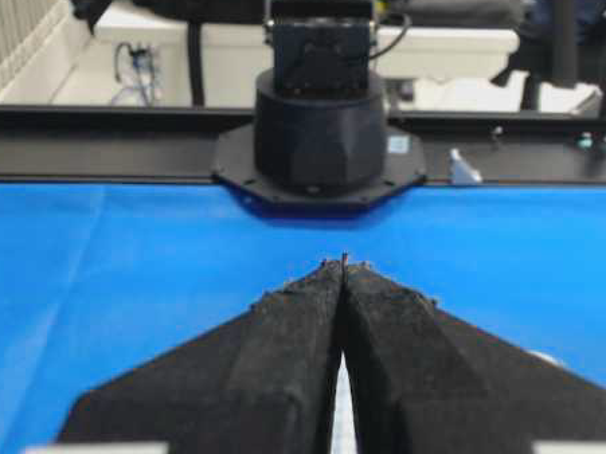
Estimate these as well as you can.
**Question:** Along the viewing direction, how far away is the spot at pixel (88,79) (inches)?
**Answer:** Roughly 112.7 in.

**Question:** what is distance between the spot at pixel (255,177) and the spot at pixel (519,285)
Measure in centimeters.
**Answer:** Somewhere around 26.4 cm.

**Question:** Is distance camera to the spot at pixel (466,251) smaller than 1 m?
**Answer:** Yes.

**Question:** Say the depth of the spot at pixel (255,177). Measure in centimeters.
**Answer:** It's roughly 79.4 cm from the lens.

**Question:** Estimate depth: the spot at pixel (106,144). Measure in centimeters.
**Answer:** Its depth is about 89.9 cm.

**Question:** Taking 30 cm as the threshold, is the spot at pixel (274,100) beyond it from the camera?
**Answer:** Yes.

